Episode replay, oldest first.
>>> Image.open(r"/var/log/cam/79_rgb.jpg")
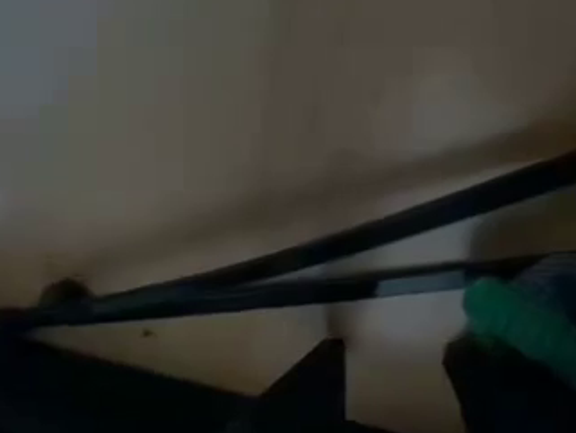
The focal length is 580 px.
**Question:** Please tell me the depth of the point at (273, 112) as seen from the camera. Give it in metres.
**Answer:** 0.087

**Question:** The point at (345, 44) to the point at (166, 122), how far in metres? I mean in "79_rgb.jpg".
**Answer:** 0.031

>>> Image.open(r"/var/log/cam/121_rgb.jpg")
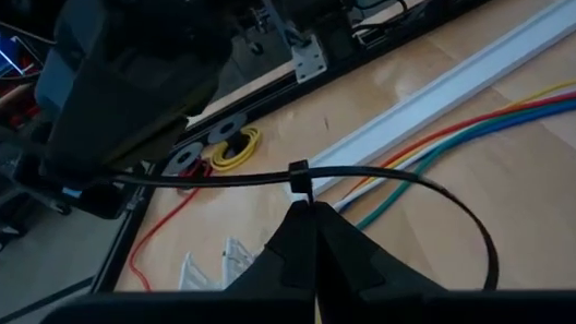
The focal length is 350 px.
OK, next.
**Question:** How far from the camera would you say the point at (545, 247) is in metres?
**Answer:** 0.219

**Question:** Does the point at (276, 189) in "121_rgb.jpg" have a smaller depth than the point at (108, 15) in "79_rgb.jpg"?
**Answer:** Nope

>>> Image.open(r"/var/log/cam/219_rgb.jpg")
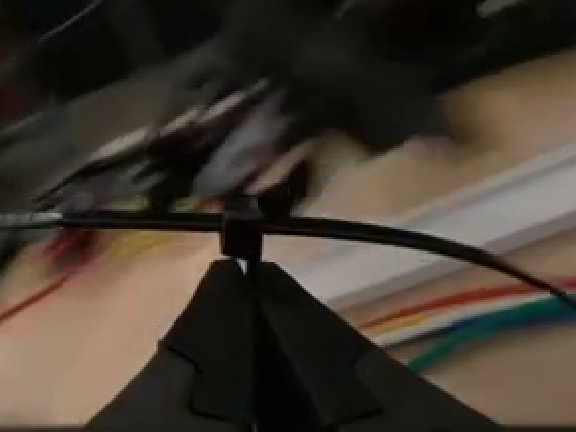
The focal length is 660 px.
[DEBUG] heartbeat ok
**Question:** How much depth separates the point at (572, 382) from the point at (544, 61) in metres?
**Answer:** 0.214

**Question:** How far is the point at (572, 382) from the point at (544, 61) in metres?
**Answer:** 0.274

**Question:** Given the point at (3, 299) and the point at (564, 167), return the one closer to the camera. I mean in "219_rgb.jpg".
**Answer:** point at (564, 167)

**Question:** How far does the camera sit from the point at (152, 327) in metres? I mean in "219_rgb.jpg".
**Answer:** 0.372

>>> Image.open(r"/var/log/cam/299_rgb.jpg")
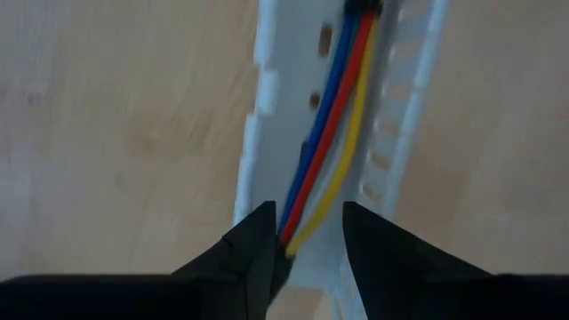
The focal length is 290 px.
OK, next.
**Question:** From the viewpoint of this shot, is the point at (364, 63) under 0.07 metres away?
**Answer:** Nope

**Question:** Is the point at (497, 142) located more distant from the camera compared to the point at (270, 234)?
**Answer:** Yep

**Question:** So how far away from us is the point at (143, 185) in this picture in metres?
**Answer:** 0.147

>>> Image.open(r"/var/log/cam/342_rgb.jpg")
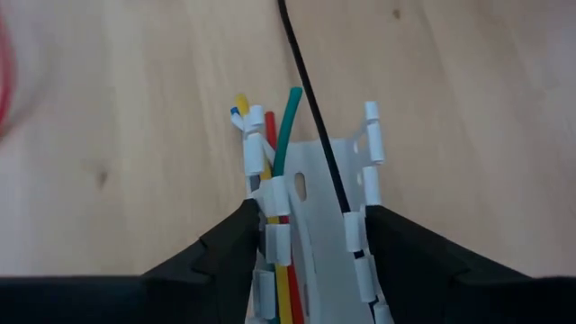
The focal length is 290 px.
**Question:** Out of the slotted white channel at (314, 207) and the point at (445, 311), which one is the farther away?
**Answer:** slotted white channel at (314, 207)

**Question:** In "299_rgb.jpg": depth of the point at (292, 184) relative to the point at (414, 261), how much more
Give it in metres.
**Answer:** 0.074

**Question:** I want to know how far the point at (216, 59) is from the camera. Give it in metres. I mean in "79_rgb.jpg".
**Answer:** 0.084

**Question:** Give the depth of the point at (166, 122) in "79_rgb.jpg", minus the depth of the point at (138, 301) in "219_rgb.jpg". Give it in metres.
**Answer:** -0.312

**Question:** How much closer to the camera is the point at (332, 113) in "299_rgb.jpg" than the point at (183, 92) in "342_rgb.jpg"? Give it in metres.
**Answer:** 0.020

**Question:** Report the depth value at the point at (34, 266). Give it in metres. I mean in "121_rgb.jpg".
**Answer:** 2.472

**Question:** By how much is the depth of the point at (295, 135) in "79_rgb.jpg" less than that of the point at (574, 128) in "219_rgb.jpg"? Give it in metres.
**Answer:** 0.277

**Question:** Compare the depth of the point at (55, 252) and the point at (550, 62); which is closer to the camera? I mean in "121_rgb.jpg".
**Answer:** point at (550, 62)

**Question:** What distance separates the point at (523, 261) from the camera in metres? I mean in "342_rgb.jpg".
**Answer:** 0.132

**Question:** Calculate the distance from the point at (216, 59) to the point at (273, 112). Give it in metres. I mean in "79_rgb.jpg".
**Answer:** 0.011

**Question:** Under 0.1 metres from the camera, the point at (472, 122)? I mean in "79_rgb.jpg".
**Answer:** Yep

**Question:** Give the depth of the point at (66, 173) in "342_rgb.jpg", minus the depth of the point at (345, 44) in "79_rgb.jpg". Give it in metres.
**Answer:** 0.059

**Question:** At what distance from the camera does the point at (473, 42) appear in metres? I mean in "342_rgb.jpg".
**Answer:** 0.157

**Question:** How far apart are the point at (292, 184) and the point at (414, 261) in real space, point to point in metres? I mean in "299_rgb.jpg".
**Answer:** 0.079

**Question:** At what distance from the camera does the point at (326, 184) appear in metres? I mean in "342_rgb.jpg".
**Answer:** 0.141

